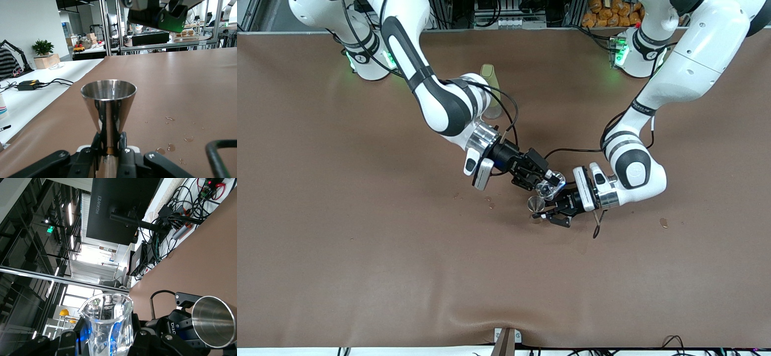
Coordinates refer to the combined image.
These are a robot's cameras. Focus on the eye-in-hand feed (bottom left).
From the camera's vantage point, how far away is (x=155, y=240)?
804 mm

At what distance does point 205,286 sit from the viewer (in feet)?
1.42

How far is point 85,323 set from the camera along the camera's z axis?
139 mm

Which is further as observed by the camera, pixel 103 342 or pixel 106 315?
pixel 106 315

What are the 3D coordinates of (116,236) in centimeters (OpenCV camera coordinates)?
(-2.0, -21.2, 97.6)

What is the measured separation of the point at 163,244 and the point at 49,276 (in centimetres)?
94.5

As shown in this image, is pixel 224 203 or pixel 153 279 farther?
pixel 153 279

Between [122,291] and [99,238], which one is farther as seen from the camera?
[122,291]

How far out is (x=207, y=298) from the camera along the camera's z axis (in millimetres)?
174

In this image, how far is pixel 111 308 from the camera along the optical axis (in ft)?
0.53

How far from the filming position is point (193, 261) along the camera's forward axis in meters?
0.51

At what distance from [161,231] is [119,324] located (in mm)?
749

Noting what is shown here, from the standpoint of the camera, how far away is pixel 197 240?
0.52 meters

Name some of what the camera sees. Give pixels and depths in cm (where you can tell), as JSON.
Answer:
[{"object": "small steel hourglass jigger", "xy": [214, 322], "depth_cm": 17.3}, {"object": "clear glass measuring cup", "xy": [106, 326]}]

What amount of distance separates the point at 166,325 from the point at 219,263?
25.9 cm

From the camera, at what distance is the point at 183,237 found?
2.068ft

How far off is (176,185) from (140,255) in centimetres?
47.1

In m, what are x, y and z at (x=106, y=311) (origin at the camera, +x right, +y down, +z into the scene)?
(-0.015, 0.049, 0.161)
